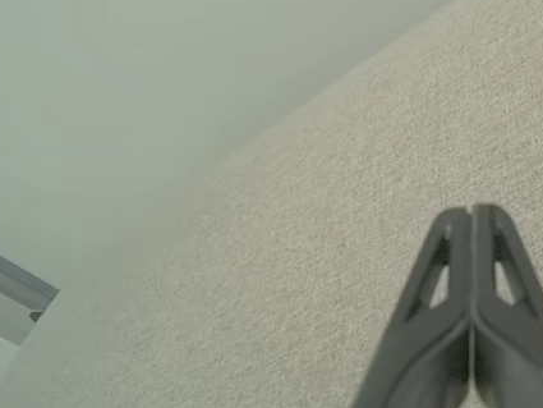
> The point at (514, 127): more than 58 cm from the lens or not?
nope
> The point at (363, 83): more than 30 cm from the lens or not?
yep
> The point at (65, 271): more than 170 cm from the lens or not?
nope
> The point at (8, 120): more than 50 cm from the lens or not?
yep
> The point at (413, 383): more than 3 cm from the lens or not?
yep
